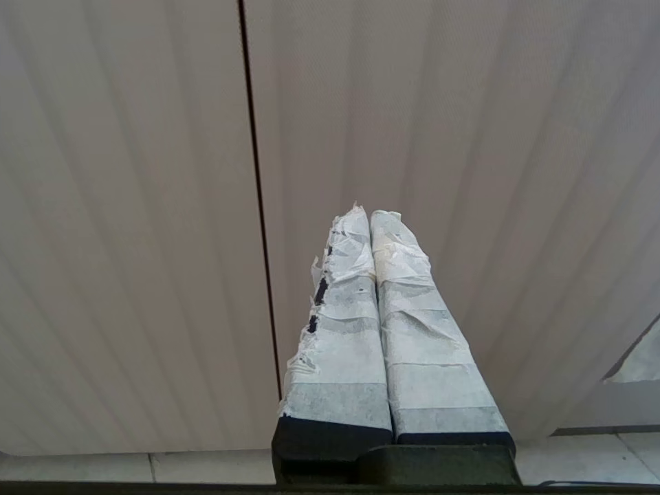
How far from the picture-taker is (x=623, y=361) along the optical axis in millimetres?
552

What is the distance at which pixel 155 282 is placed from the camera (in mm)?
367

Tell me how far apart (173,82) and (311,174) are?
0.103 m

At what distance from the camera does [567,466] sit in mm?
700

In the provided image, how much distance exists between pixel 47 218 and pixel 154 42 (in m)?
0.157

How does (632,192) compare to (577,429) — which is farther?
(577,429)

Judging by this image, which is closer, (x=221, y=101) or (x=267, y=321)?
(x=221, y=101)

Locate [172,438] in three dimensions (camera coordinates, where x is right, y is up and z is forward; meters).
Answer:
(-0.217, -0.263, 0.607)

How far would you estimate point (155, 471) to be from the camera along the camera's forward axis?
684mm

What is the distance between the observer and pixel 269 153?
0.294 metres

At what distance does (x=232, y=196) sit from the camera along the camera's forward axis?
1.032ft

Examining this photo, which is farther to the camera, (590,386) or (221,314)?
(590,386)

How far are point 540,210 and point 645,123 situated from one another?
88 mm

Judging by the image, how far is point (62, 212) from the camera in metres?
0.311

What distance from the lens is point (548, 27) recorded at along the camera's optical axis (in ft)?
0.825

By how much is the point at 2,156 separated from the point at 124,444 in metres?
0.478

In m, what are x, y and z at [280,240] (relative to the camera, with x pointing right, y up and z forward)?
(-0.038, 0.005, 0.348)

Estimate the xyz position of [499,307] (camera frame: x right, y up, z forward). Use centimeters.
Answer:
(16.6, -5.9, 43.4)

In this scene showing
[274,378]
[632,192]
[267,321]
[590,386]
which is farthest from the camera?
[590,386]

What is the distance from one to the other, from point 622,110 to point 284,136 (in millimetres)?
224

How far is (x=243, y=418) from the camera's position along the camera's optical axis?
564 mm

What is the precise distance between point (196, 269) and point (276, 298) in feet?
0.245

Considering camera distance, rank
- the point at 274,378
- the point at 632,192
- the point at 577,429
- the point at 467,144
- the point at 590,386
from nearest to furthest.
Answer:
the point at 467,144 → the point at 632,192 → the point at 274,378 → the point at 590,386 → the point at 577,429
